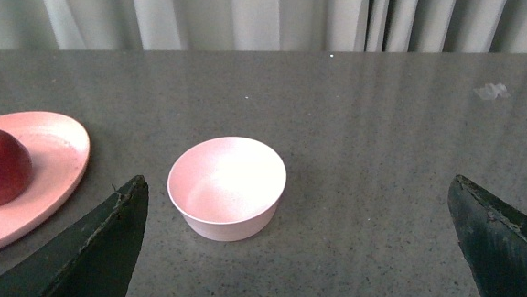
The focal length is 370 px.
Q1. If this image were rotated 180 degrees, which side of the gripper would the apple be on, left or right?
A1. right

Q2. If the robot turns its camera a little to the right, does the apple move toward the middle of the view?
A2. no

